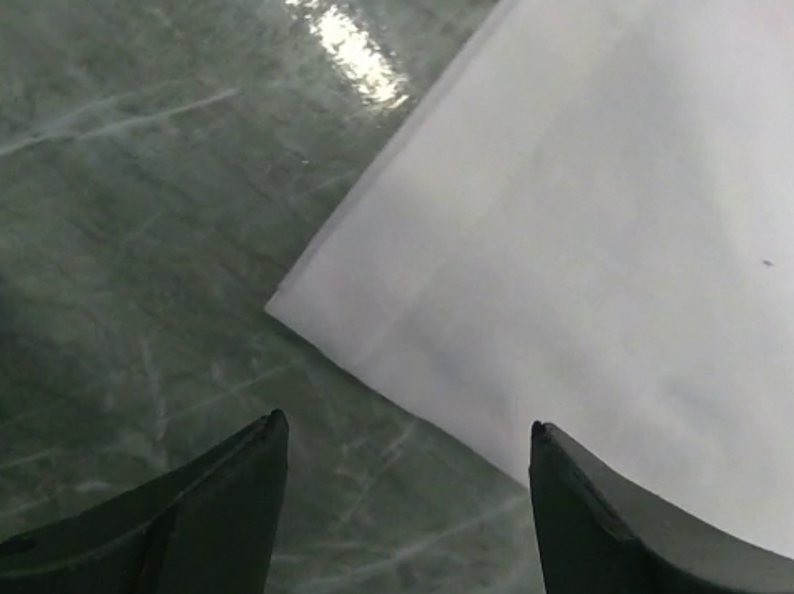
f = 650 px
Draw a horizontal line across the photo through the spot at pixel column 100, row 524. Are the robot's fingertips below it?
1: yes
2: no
2: no

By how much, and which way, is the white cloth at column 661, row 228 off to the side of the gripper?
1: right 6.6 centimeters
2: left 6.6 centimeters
1: right 6.6 centimeters

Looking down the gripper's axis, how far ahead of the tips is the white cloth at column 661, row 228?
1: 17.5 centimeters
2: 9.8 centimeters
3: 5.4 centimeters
3: 5.4 centimeters

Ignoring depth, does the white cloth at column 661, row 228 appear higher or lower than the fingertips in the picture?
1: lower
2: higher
2: higher

